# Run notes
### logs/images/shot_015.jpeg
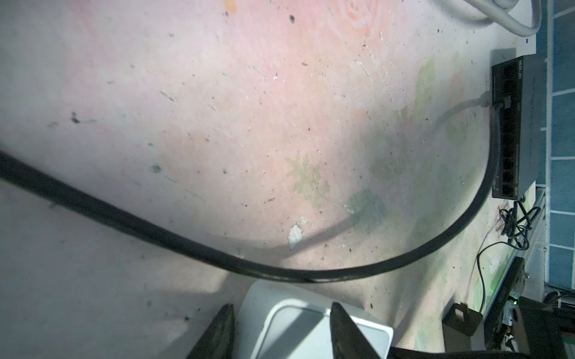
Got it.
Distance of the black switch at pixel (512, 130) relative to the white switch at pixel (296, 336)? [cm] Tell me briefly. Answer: Close to 34.4 centimetres.
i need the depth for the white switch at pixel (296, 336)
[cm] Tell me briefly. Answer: Approximately 9.3 centimetres.
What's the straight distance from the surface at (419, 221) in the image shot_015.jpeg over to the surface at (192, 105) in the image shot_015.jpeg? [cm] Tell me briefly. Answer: Roughly 20.2 centimetres in a straight line.
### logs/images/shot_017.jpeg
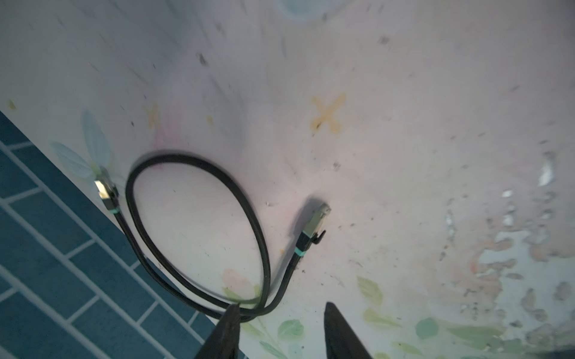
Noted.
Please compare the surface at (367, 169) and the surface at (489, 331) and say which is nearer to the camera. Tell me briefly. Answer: The surface at (367, 169), I think.
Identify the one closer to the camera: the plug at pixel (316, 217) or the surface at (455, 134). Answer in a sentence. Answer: Pretty sure it's the surface at (455, 134).
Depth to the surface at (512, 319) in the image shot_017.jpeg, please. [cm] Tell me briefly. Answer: Roughly 13.6 centimetres.
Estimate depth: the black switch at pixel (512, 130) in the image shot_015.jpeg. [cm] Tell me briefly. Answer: Around 24.6 centimetres.
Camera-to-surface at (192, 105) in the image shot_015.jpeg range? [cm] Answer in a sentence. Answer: That's 8.3 centimetres.
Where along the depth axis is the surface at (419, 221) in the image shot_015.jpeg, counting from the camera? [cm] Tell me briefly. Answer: Approximately 18.5 centimetres.
